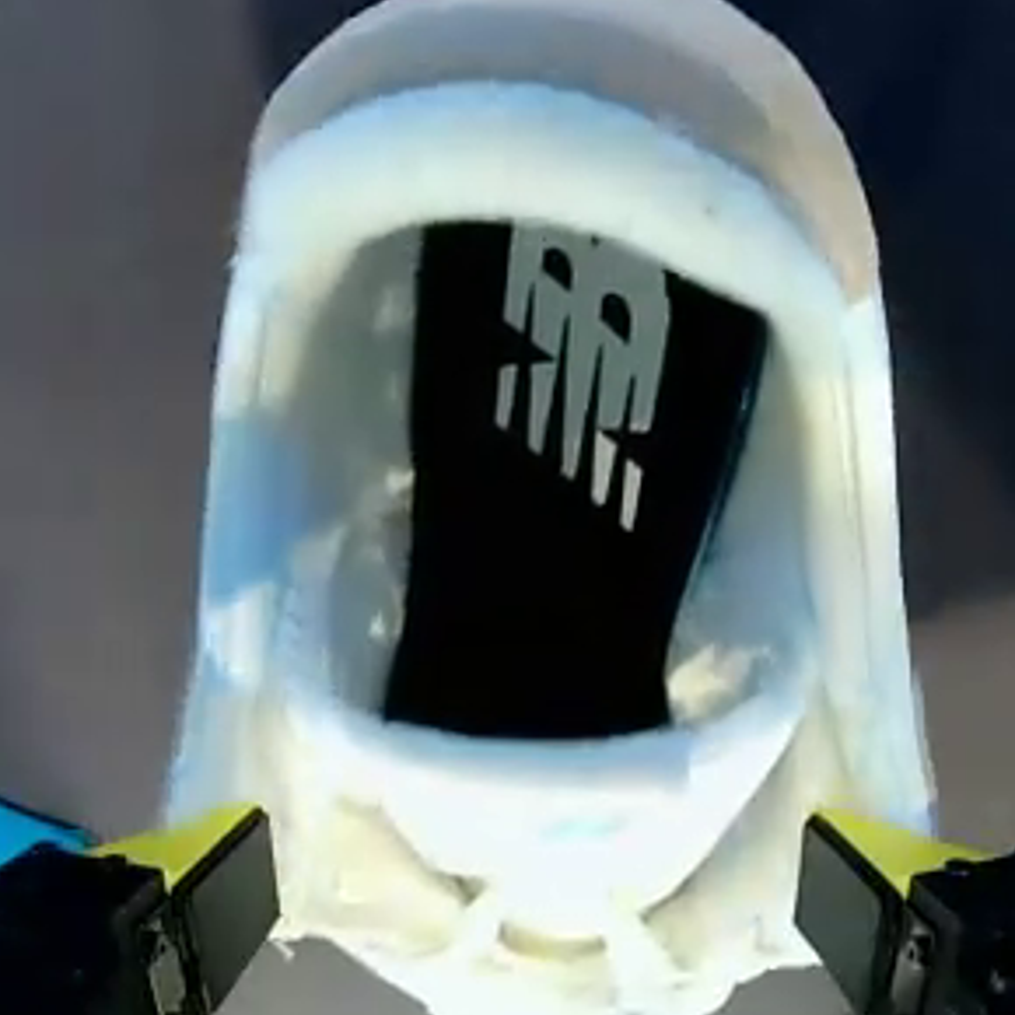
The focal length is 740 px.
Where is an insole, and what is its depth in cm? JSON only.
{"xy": [582, 379], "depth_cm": 12.5}
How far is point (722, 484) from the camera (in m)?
0.126
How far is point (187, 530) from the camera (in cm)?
19.6
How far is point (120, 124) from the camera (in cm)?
14.2
